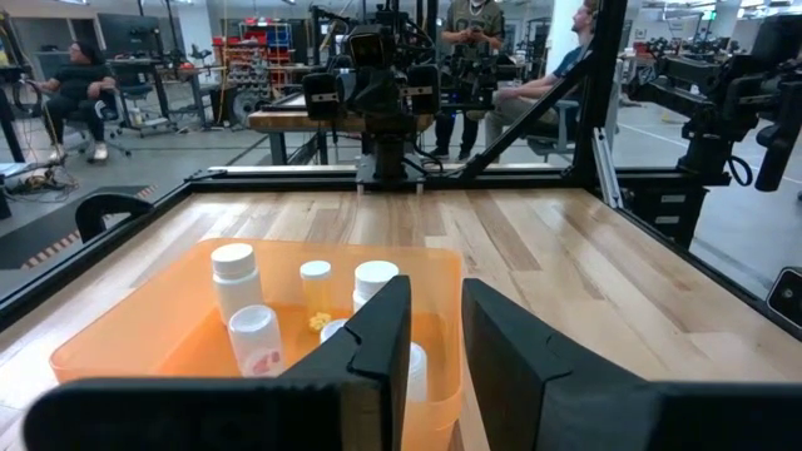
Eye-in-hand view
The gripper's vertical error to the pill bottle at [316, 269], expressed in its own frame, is 101 mm down.
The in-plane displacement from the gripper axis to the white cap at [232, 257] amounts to 164 mm left and 92 mm down.
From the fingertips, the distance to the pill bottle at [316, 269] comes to 264 mm.
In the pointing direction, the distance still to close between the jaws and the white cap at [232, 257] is 234 mm.
